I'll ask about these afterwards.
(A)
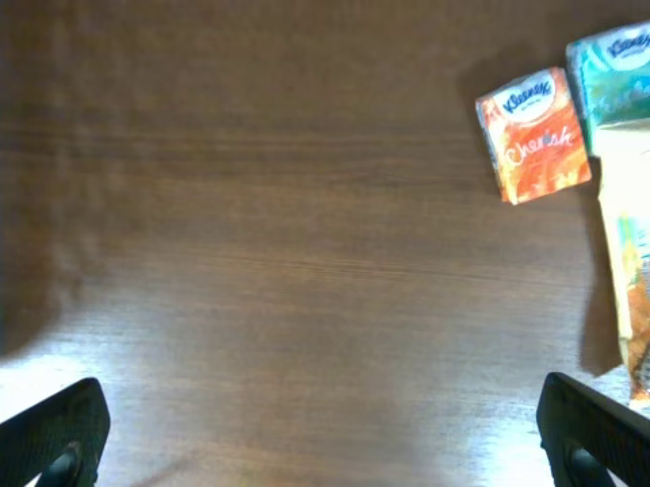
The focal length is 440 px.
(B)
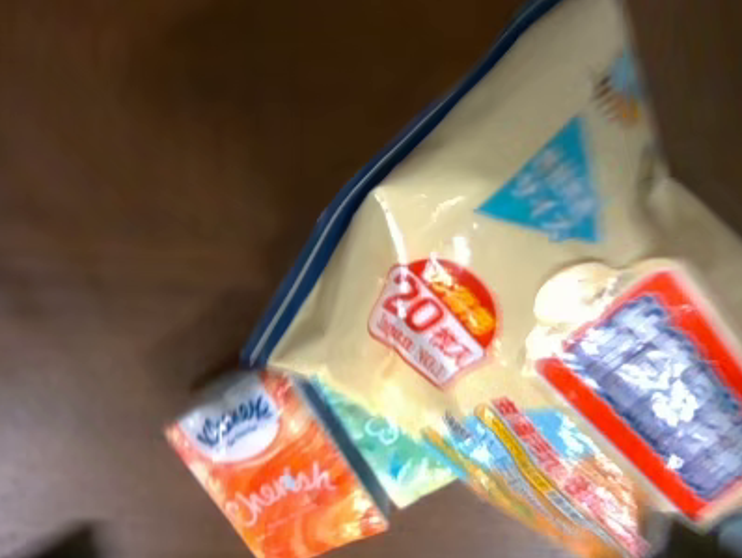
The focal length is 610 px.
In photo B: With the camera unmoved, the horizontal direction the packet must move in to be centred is right.
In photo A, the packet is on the right.
